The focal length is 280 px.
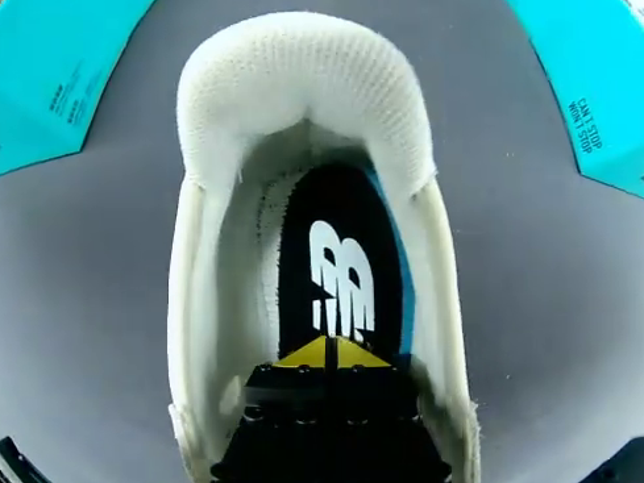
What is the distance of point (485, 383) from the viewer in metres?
0.140

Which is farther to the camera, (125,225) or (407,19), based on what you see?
(407,19)

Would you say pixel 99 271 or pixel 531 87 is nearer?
pixel 99 271

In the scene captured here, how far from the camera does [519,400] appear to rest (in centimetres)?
13.9

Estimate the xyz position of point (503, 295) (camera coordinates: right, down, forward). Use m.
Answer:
(0.115, 0.035, 0.147)

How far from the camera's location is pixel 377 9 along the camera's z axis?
17.1 centimetres

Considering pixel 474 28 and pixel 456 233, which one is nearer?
pixel 456 233

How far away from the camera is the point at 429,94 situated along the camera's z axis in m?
0.161

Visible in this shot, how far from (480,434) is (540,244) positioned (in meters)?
0.144

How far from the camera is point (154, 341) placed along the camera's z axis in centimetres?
13.5

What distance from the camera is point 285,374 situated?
7.4cm

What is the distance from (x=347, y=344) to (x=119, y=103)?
22.6cm

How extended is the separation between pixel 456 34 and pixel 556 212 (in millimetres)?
174

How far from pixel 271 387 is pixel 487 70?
0.851 feet

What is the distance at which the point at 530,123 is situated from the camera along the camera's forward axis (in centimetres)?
16.5

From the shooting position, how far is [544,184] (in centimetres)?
15.9

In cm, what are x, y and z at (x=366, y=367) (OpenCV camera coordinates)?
(1.4, 4.0, 8.0)

